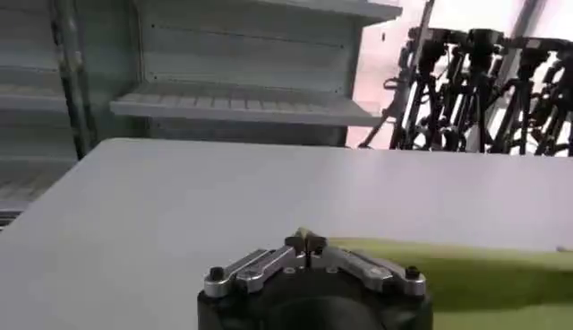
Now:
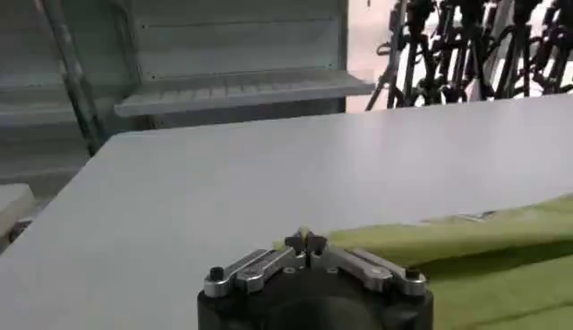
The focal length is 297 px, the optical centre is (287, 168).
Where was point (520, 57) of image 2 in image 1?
[521, 111]
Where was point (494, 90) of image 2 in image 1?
[492, 138]
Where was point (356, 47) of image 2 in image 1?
[364, 77]
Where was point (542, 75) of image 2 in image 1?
[540, 131]
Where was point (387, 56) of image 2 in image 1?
[392, 91]
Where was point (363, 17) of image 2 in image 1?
[375, 50]
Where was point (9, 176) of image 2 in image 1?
out of view
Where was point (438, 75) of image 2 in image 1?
[441, 117]
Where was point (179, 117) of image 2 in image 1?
[176, 122]
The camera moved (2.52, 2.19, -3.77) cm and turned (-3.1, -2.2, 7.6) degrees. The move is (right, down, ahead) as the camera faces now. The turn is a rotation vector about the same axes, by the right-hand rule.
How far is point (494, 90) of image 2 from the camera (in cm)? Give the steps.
Match in image 1: (492, 138)
Lens distortion: small
Without the rotation = (492, 138) rotated by (3.1, 2.2, -7.6) degrees = (504, 92)
Disparity in x = 504 - 494 = 10 px
Pixels from centre = 504 - 287 = 217 px
Depth = (focal length × move right - pixels from centre × move ahead) / disparity = (297 × 2.52 - 217 × (-3.77)) / 10 = (748.44 - (-818.09)) / 10 = 1566.53 / 10 = 156.7 cm
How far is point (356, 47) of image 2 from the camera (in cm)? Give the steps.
Match in image 1: (364, 77)
Lens distortion: small
Without the rotation = (364, 77) rotated by (3.1, 2.2, -7.6) degrees = (364, 48)
Disparity in x = 364 - 356 = 8 px, too small to triangulate
Depth ≈ 142.2 cm
